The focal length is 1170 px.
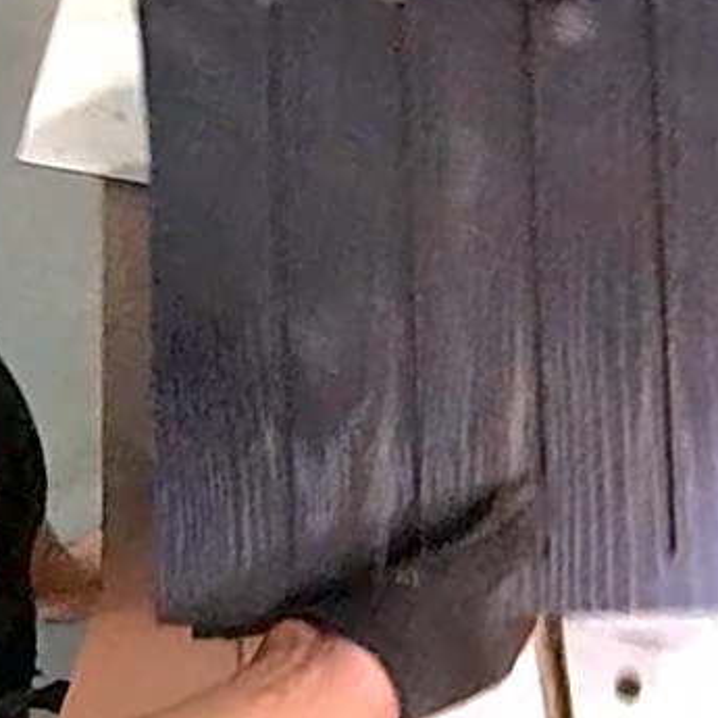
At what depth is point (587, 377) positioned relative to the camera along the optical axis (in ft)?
1.816

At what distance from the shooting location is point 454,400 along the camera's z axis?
0.547 metres

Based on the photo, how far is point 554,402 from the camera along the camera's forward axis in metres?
0.550

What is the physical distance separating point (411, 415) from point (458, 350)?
0.123ft

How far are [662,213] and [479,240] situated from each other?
3.47 inches

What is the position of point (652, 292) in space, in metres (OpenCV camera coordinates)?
(0.138, -0.032, 0.561)

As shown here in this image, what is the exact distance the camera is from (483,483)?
1.782 feet

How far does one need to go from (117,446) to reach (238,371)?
16.4 cm

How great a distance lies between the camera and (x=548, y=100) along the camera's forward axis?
55.5 centimetres

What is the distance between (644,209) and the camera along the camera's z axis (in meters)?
0.561

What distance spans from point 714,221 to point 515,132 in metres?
0.103

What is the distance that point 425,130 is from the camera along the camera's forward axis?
1.816ft

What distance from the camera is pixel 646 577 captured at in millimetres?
550

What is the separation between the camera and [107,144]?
2.330 ft

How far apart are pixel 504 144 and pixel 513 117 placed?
0.044 ft

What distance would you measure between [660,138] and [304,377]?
20.2 cm

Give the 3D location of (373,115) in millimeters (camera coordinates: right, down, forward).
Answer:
(7, -115, 551)

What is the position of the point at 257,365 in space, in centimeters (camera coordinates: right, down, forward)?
(-4.8, 0.3, 54.5)
